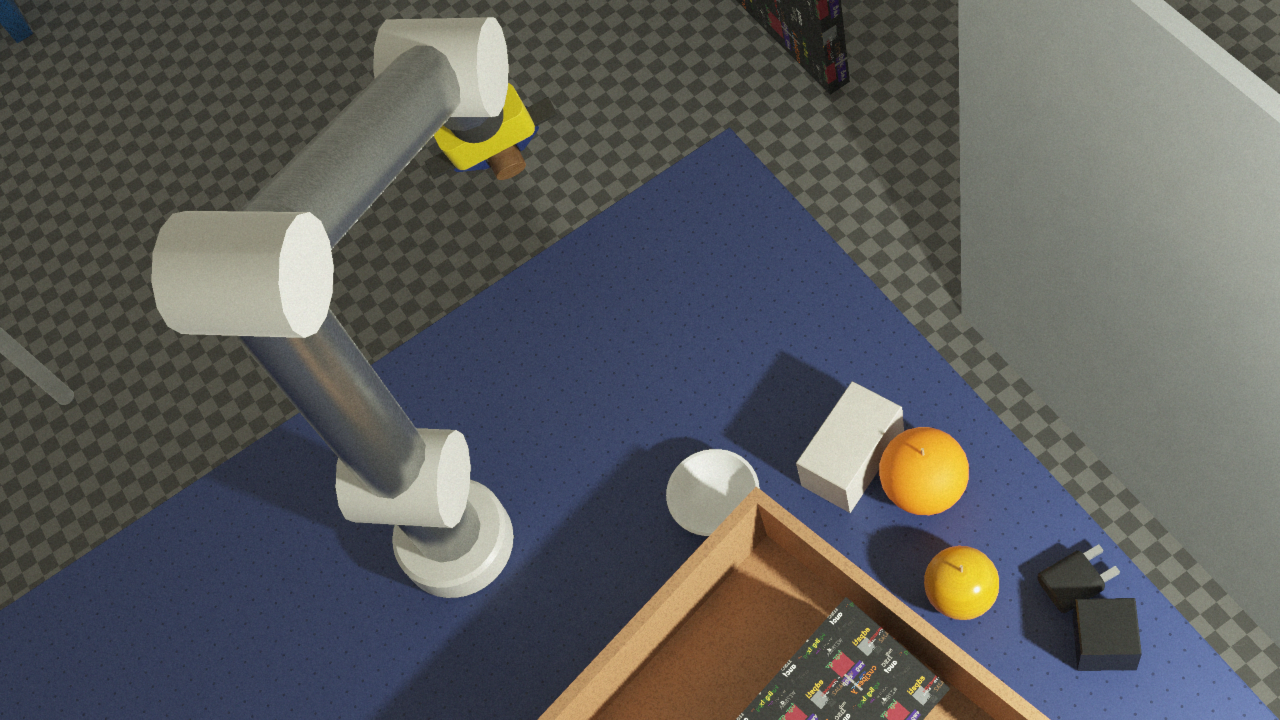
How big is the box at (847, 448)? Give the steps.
Actual span: about 9.9 cm
Endpoints: (818, 494), (882, 397)
Apparent span = sqrt((882 - 818)^2 + (494 - 397)^2) = 116 px
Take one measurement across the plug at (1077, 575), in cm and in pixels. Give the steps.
Actual span: about 3.8 cm
Endpoints: (1066, 556), (1091, 597)
Apparent span = sqrt((1091 - 1066)^2 + (597 - 556)^2) = 48 px
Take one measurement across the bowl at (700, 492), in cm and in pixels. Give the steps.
Actual span: about 7.8 cm
Endpoints: (675, 518), (738, 456)
Apparent span = sqrt((738 - 675)^2 + (518 - 456)^2) = 88 px
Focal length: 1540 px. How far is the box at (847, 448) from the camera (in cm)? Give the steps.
Distance from the camera = focal length * actual span / apparent span = 1540 * 9.9 / 116 = 131.4 cm
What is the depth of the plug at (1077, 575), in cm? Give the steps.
Distance from the camera = focal length * actual span / apparent span = 1540 * 3.8 / 48 = 121.9 cm
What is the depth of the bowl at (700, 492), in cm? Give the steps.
Distance from the camera = focal length * actual span / apparent span = 1540 * 7.8 / 88 = 136.5 cm
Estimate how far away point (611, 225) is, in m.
1.514
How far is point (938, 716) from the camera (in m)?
1.228
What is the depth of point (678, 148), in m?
2.457
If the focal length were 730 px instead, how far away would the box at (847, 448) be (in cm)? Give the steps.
Distance from the camera = focal length * actual span / apparent span = 730 * 9.9 / 116 = 62.3 cm
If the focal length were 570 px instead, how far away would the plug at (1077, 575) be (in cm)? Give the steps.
Distance from the camera = focal length * actual span / apparent span = 570 * 3.8 / 48 = 45.1 cm
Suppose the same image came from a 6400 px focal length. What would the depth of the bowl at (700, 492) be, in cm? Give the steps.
Distance from the camera = focal length * actual span / apparent span = 6400 * 7.8 / 88 = 567.3 cm
